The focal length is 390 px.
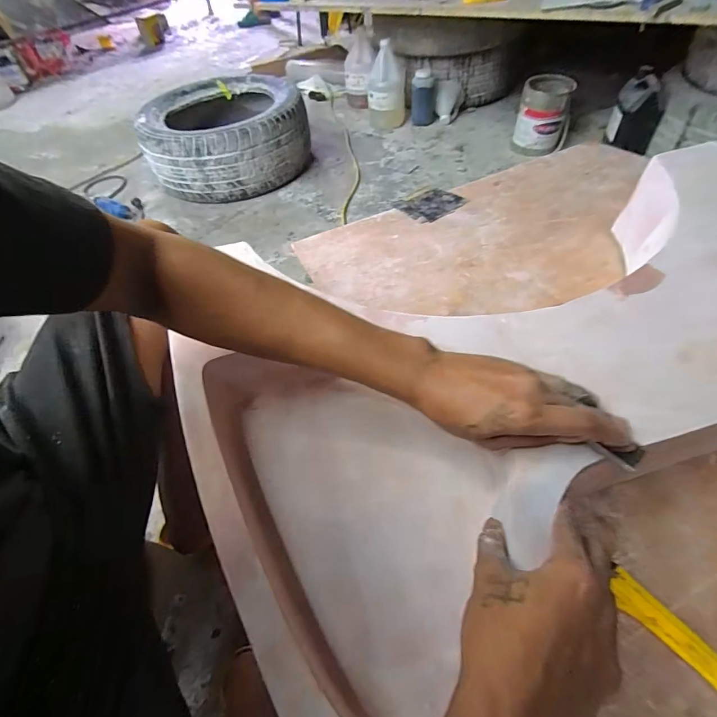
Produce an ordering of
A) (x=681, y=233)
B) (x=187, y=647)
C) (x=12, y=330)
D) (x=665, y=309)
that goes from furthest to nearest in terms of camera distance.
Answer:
(x=12, y=330) > (x=187, y=647) > (x=681, y=233) > (x=665, y=309)

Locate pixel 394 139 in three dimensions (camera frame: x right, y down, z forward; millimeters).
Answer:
(152, -919, 1628)

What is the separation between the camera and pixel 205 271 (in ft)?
0.960

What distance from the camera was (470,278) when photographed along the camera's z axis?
64.9 cm

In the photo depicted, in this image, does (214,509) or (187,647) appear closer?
(214,509)

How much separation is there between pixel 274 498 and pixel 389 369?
0.592 ft

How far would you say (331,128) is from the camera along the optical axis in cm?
173.3

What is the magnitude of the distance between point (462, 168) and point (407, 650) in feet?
4.930

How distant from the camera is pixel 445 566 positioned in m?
0.336

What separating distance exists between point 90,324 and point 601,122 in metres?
1.865

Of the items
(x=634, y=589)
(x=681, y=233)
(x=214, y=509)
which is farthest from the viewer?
(x=681, y=233)

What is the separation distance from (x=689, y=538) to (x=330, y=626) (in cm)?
36.2

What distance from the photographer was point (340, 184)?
1440 millimetres

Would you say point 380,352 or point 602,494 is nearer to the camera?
point 380,352

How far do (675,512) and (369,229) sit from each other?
2.032ft

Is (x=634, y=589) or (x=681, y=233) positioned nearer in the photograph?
(x=634, y=589)

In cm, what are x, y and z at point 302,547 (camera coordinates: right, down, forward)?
(-5.1, 17.2, 35.5)

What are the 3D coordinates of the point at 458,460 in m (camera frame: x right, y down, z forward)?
(0.100, 0.102, 0.388)

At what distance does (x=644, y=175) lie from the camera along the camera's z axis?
0.612m

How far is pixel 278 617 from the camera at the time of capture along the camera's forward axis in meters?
0.258

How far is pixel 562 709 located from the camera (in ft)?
0.618

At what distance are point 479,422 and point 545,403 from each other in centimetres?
4.9

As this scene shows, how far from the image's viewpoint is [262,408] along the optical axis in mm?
446
